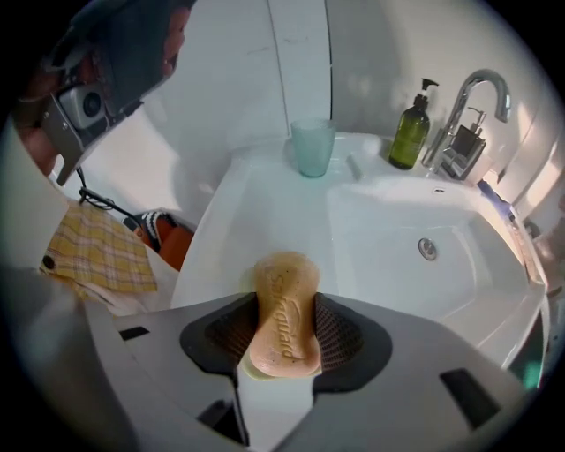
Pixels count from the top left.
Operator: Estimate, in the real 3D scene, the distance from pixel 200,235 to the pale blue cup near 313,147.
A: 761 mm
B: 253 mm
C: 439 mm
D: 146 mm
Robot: B: 253 mm
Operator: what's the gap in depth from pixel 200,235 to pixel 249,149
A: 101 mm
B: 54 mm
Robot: A: 101 mm
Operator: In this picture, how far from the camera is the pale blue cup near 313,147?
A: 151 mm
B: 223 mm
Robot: B: 223 mm
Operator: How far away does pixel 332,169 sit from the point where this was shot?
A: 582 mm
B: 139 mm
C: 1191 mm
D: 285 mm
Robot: D: 285 mm
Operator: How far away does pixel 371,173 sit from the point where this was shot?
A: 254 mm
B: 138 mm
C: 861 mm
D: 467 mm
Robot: A: 254 mm
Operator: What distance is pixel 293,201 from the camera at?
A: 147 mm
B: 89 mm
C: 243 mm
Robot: C: 243 mm
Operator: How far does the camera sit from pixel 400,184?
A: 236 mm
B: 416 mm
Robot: A: 236 mm
